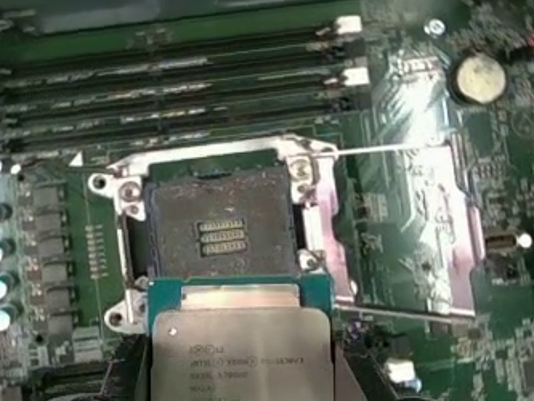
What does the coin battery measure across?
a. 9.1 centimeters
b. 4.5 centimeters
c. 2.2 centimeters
c

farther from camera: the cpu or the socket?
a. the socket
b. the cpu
a

